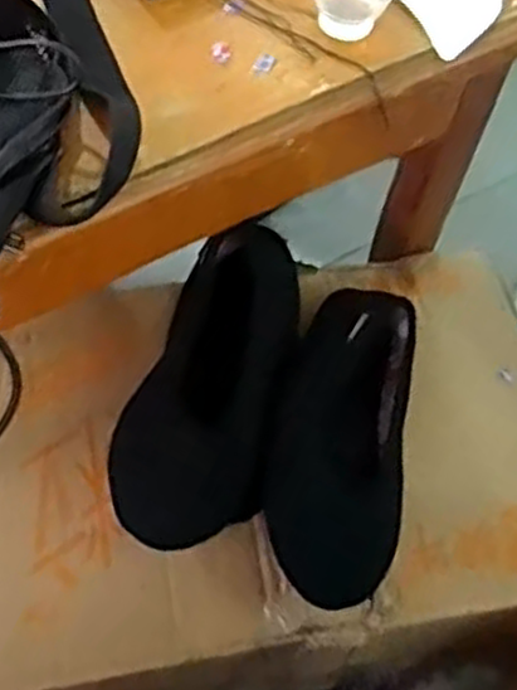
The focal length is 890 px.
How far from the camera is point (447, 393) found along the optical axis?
772 millimetres

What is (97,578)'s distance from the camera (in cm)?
68.3

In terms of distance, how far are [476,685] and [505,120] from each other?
757 millimetres

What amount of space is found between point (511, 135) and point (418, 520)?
0.753m

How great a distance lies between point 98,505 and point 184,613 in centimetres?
10.2

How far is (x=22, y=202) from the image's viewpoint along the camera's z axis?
467 millimetres

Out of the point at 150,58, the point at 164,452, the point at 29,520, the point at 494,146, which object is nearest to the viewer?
the point at 150,58

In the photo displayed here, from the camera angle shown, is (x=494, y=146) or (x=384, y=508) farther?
(x=494, y=146)

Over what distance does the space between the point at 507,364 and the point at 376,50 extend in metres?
0.335

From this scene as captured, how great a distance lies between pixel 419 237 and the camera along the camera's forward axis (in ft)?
2.702

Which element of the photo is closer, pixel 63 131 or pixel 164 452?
pixel 63 131

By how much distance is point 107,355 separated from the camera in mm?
775

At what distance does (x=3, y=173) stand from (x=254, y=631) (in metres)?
0.405

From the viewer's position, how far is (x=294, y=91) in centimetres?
54.1

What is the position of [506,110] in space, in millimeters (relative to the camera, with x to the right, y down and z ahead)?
(361, -343, 1305)

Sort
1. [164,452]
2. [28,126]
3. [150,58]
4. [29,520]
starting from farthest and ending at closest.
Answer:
[29,520], [164,452], [150,58], [28,126]

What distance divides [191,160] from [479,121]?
11.88 inches

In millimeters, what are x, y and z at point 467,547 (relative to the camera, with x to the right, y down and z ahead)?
(160, 153, 733)

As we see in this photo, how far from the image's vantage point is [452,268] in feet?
2.744

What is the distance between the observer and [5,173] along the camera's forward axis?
1.542ft

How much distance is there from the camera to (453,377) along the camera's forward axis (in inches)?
30.68

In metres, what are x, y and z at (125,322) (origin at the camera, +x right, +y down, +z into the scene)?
(-0.120, -0.020, 0.796)
